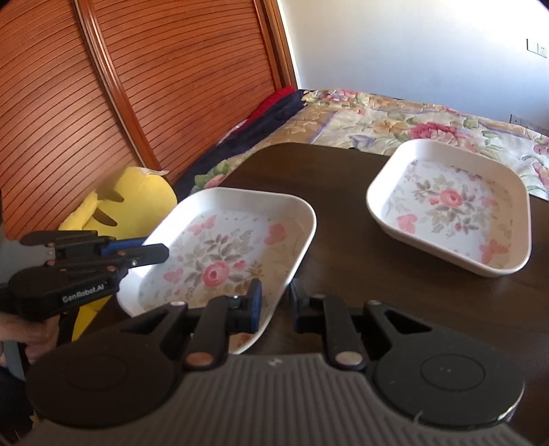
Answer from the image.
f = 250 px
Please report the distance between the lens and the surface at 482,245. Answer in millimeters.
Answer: 139 millimeters.
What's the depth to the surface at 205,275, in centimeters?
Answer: 15.4 centimeters.
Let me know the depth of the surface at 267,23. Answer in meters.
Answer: 0.780 meters.
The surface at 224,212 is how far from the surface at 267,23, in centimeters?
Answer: 100.2 centimeters.
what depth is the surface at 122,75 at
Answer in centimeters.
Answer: 46.5 centimeters.
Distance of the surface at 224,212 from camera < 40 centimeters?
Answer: Yes.
